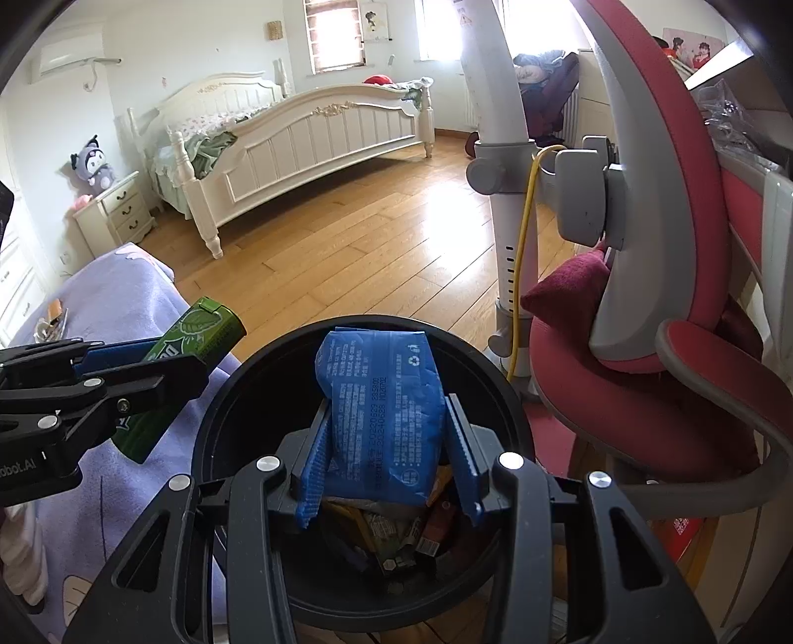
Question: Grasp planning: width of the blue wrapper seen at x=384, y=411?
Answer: From the image, the width of the blue wrapper seen at x=384, y=411 is estimated at 1.6 inches.

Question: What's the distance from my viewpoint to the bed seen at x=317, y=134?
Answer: The bed seen at x=317, y=134 sits 58.8 inches from the camera.

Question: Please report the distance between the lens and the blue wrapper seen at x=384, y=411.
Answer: The blue wrapper seen at x=384, y=411 appears at a camera distance of 4.2 inches.

